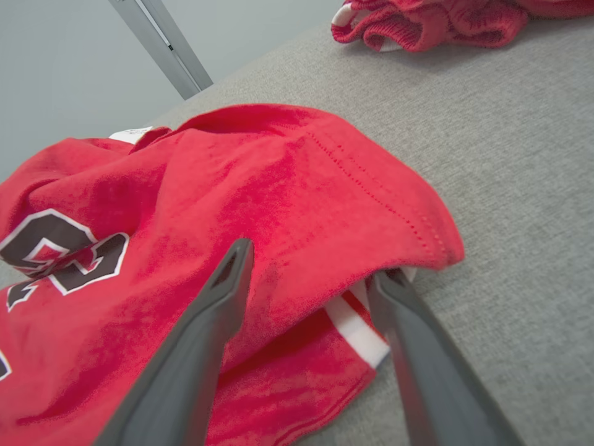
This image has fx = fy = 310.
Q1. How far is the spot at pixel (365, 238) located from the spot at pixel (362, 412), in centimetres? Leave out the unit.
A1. 5.6

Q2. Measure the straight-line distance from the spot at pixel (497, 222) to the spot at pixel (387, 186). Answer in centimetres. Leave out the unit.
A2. 4.3

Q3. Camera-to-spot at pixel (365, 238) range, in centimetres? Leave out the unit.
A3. 10.4

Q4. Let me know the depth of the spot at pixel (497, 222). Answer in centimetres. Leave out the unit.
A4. 11.3

